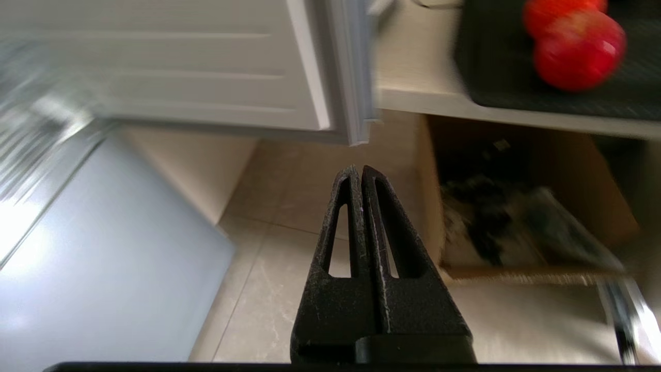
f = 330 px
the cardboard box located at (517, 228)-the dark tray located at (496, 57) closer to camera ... dark tray
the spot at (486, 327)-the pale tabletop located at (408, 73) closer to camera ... pale tabletop located at (408, 73)
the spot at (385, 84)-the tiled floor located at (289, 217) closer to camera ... spot at (385, 84)
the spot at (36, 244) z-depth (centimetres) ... 60.7
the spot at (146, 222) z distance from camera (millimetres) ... 828
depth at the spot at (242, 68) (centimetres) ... 38.9
